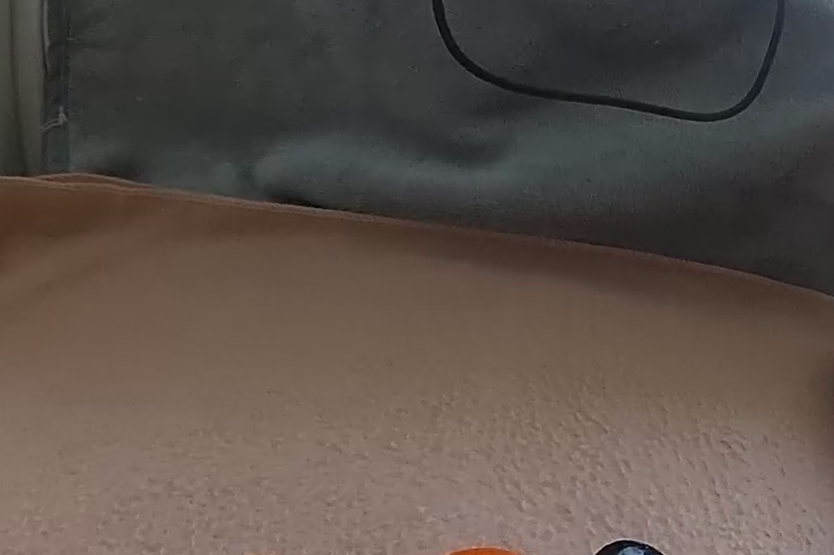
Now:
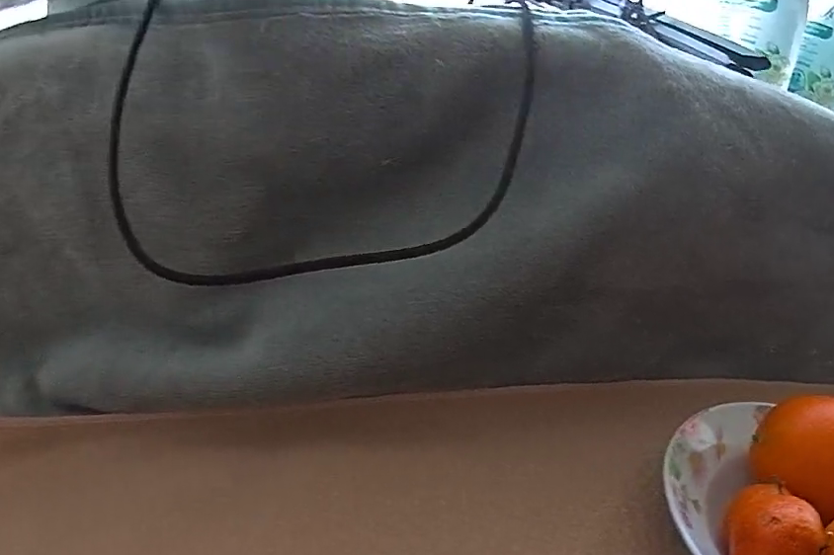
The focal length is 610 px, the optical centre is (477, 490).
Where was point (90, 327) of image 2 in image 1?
[333, 125]
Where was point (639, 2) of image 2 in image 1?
out of view
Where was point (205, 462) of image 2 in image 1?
[439, 268]
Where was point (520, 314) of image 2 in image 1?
[742, 199]
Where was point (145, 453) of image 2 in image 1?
[374, 251]
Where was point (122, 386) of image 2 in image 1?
[357, 185]
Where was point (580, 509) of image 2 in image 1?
[776, 376]
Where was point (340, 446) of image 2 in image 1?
[568, 280]
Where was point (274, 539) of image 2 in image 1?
[520, 339]
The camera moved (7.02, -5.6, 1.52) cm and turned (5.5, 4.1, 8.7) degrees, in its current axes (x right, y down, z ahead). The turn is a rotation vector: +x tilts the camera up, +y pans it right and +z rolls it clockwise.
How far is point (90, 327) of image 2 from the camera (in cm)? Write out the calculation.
Same point in image 1: (333, 125)
Lens distortion: too large to triangulate
Depth by eye: about 23.0 cm
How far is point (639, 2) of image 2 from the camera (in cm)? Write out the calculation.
Same point in image 1: out of view, so can't triangulate
Depth by eye: about 28.0 cm
